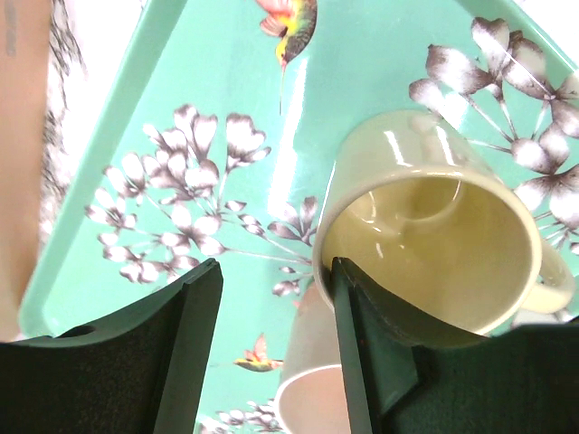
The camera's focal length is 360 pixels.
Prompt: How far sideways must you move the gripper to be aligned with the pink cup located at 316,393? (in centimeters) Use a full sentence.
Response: Measured left/right from the fingertips, the pink cup located at 316,393 sits 2.1 centimetres right.

